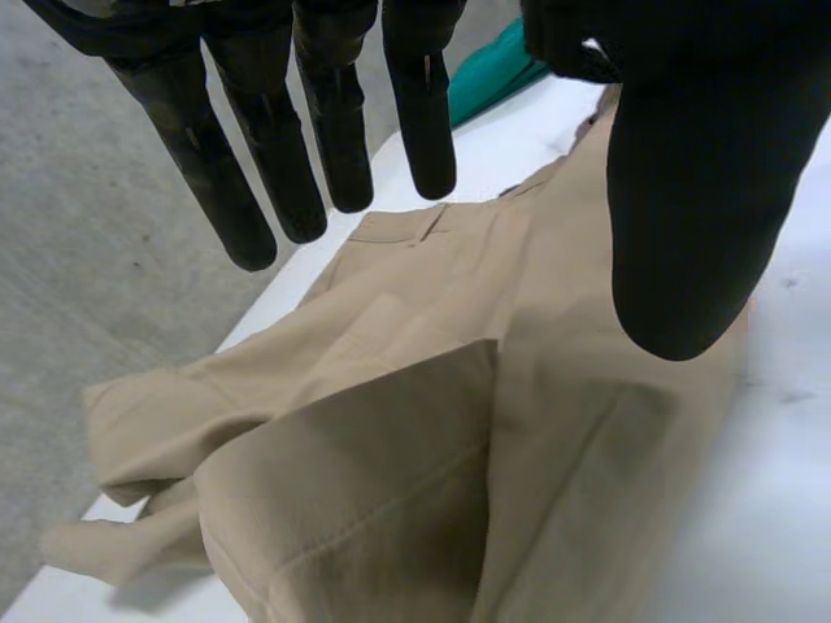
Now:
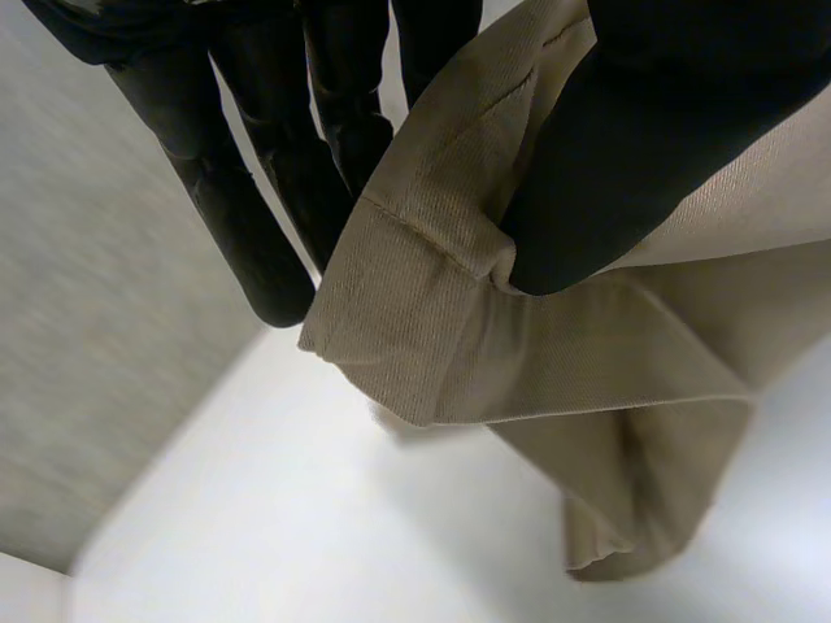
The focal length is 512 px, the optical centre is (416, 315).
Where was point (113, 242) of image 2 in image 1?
out of view
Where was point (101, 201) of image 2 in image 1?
out of view
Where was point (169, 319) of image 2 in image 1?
out of view
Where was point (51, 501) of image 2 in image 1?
out of view
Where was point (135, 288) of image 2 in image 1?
out of view
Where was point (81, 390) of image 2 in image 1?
out of view
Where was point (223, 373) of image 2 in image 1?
[25, 585]
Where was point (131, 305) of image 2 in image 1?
out of view
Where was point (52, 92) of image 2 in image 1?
out of view
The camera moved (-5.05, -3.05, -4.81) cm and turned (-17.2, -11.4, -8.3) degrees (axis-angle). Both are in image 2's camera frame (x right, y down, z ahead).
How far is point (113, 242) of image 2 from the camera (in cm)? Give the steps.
In image 1: out of view, so can't triangulate
Depth ~ 62.1 cm
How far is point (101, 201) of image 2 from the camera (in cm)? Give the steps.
In image 1: out of view, so can't triangulate
Depth ~ 60.7 cm
